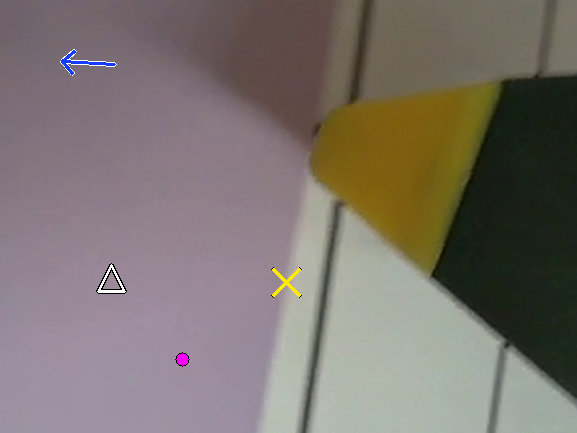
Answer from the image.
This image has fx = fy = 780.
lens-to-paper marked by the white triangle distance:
17 centimetres
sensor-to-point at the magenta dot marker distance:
19 centimetres
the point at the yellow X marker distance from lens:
21 centimetres
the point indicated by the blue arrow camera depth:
16 centimetres
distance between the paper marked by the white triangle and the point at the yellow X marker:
6 centimetres
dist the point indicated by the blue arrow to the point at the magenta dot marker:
8 centimetres
